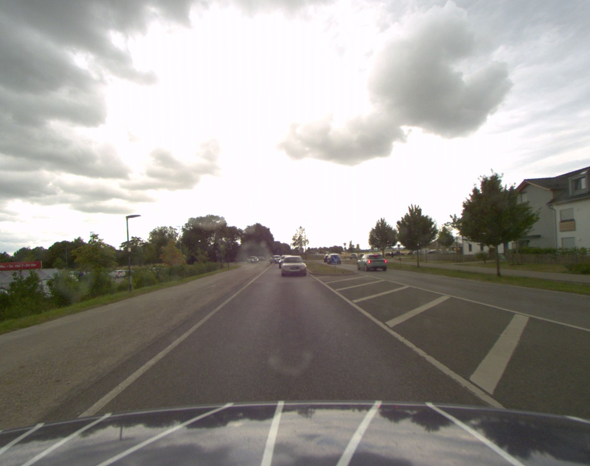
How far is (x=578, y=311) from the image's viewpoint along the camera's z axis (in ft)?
25.4

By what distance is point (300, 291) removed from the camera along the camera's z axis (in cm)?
1271

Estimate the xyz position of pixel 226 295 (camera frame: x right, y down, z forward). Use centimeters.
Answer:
(-293, 267, 1186)

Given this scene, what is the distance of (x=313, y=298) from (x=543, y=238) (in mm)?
35341

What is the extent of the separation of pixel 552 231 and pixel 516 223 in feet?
61.5

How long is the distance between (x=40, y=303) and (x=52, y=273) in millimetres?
6901

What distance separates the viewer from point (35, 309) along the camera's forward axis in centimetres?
1143

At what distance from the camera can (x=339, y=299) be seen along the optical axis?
10193 mm

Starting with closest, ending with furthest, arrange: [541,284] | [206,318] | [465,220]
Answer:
[206,318] → [541,284] → [465,220]

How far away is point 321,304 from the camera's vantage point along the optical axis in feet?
30.4

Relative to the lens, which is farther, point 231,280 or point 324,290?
point 231,280

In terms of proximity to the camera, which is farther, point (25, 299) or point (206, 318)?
point (25, 299)

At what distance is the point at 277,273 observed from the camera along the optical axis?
24.2 m

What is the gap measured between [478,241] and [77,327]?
21977mm

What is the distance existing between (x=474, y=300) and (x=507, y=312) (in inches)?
70.3

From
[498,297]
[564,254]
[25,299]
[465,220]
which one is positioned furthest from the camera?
[564,254]

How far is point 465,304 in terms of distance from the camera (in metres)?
8.89

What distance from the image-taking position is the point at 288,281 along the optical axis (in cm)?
1736

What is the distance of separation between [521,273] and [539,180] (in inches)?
726

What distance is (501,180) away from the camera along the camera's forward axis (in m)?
19.8

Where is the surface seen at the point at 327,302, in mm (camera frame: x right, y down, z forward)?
(1080, 2366, 9647)

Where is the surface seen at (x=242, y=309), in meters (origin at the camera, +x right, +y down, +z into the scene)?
(-1.62, 2.37, 8.62)

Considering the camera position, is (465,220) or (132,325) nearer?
(132,325)
